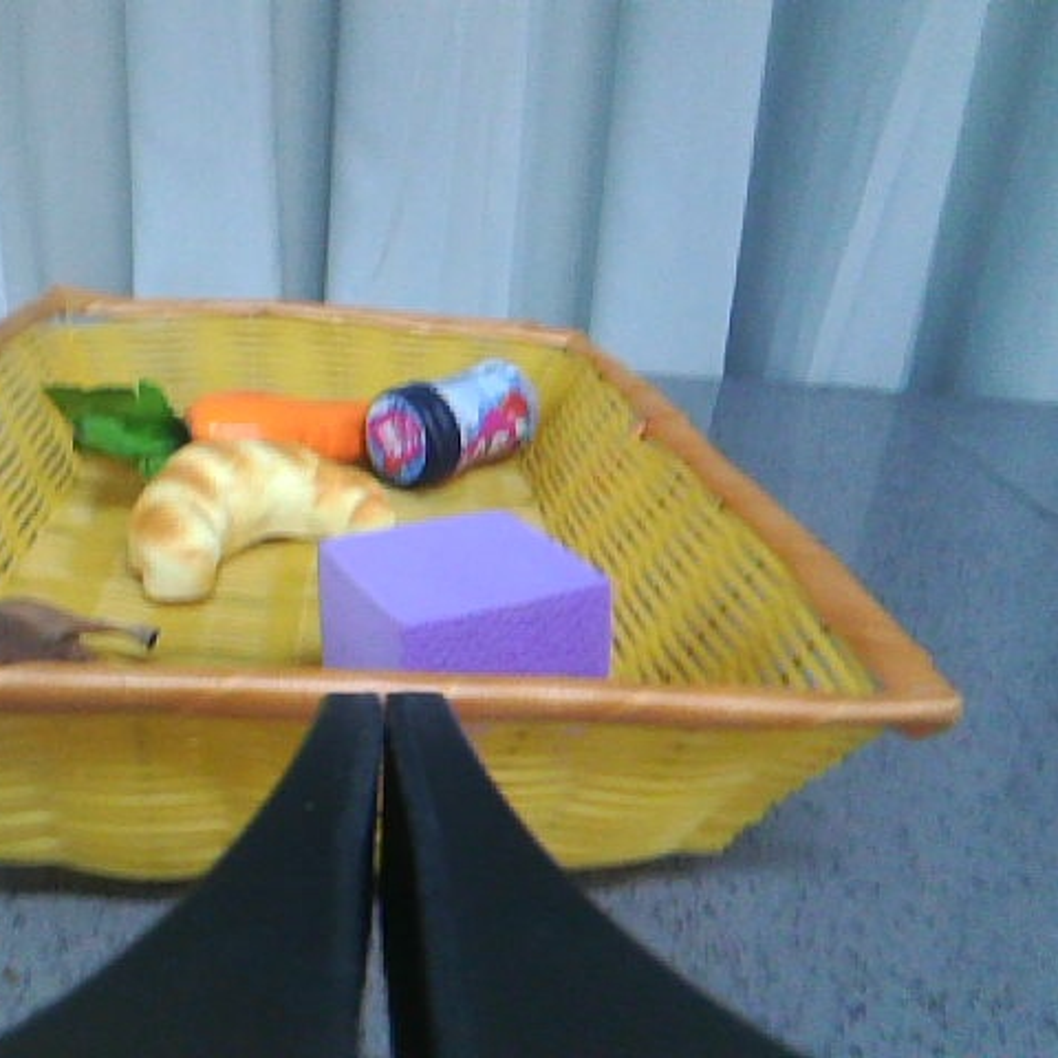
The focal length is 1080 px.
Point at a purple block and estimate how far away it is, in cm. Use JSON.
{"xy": [466, 594], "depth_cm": 26.9}
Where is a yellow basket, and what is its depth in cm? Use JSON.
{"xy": [759, 662], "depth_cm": 29.8}
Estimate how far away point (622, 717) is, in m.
0.218
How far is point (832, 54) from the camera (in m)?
0.675
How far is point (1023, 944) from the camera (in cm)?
27.3
